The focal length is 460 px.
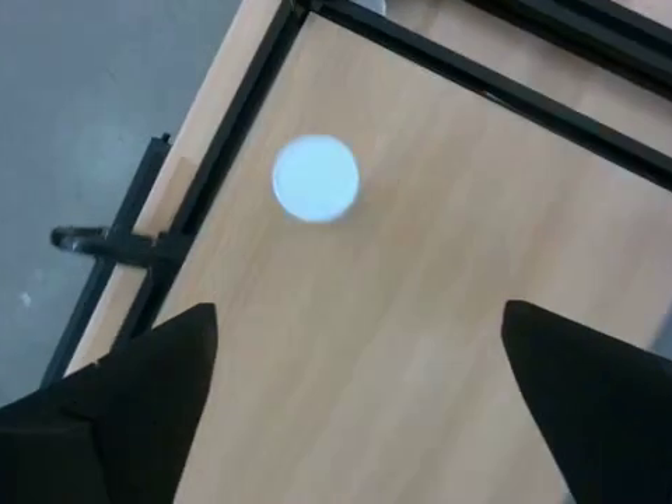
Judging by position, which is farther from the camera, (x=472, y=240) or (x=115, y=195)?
(x=115, y=195)

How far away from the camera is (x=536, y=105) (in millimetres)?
215

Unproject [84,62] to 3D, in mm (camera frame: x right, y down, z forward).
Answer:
(-618, -467, 1092)

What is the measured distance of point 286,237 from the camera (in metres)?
0.20

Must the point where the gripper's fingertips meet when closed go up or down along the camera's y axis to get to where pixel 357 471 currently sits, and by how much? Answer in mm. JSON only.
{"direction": "down", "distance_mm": 80}

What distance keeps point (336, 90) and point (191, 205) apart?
0.300 ft

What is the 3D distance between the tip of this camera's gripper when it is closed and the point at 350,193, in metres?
0.04

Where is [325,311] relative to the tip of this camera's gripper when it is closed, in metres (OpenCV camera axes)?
(-0.013, 0.008, 0.090)

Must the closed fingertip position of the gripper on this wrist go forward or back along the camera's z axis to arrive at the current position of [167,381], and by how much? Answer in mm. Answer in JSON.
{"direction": "back", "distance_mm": 30}

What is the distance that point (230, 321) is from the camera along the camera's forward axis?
20.2 centimetres

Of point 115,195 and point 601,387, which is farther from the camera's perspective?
point 115,195

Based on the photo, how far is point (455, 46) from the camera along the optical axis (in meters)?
0.23

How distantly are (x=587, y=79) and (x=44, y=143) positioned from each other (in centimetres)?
123.8

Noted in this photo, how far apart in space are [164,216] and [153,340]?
0.17 metres

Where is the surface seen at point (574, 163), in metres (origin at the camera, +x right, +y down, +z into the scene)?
(0.101, -0.038, 0.192)

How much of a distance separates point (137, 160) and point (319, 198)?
108.9 centimetres

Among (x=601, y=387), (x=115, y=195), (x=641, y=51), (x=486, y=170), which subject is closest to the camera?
(x=601, y=387)

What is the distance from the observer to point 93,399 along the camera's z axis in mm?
62

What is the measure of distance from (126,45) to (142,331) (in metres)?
1.09

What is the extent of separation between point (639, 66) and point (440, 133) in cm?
11.1

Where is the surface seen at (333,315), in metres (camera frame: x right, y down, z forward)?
(-0.001, 0.028, 0.199)

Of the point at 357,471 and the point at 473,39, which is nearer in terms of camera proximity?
the point at 357,471

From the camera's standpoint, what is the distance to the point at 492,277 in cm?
19.6

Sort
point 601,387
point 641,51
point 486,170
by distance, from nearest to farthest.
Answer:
point 601,387
point 486,170
point 641,51

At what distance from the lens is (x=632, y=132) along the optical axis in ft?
0.77

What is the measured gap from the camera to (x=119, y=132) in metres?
1.09

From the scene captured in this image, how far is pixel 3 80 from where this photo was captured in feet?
3.64
